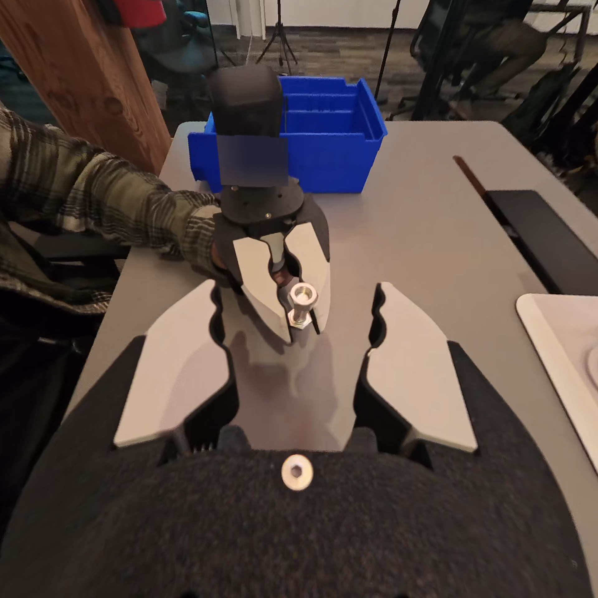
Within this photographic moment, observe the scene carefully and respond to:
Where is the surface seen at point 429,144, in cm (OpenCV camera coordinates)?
(28.6, -33.8, 54.8)

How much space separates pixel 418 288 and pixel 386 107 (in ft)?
9.130

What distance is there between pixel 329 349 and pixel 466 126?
66.4cm

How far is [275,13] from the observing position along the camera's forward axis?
339.1 cm

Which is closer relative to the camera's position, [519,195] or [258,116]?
[258,116]

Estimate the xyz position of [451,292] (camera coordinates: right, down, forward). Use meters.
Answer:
(0.205, -0.008, 0.338)

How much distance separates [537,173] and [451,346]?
2.118ft

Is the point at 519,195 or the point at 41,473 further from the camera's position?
the point at 519,195

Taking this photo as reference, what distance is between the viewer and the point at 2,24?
443 millimetres

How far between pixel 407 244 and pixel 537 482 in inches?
14.70

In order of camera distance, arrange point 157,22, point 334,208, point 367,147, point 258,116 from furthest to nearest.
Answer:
point 157,22 > point 334,208 > point 367,147 > point 258,116

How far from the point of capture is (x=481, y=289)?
1.124 ft

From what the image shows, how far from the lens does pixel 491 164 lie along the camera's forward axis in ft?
1.668

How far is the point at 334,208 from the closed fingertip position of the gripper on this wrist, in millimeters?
321

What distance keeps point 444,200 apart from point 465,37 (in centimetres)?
202.3

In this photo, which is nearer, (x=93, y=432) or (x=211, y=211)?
(x=93, y=432)

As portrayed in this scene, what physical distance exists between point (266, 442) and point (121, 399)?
0.206m

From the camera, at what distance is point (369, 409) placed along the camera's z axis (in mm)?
71

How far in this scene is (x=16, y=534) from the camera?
0.143 ft

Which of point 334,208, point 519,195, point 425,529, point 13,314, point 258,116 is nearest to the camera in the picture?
point 425,529

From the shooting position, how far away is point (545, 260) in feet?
1.225

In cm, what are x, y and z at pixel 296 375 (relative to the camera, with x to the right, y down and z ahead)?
(-0.3, 8.4, 27.4)

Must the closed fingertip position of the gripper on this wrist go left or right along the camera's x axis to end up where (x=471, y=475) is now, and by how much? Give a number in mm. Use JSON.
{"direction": "right", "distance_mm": 37}

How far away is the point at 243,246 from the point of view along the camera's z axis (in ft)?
0.662

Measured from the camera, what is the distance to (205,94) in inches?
83.44

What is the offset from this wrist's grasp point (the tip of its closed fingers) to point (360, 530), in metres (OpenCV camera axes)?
(0.010, 0.048, -0.101)

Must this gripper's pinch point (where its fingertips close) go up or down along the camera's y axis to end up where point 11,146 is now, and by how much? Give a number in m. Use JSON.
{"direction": "up", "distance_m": 0.158}
